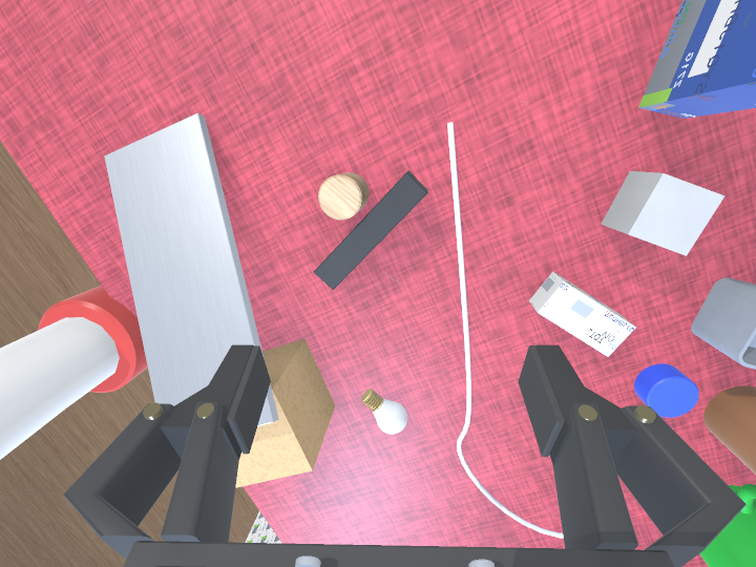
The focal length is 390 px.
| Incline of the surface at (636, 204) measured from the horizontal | 90 degrees |
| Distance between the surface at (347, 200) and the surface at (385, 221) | 30 mm |
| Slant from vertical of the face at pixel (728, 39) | 0 degrees |
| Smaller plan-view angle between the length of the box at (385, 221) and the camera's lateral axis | 47 degrees |
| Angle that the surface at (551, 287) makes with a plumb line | 1 degree |
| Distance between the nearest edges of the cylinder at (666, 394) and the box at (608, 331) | 46 mm |
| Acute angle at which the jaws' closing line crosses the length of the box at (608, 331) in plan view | 32 degrees |
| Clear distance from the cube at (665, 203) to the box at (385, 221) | 126 mm |
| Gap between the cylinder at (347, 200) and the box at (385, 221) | 6 mm |
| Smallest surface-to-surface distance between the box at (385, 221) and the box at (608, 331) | 112 mm |
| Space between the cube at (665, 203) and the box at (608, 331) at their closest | 45 mm |
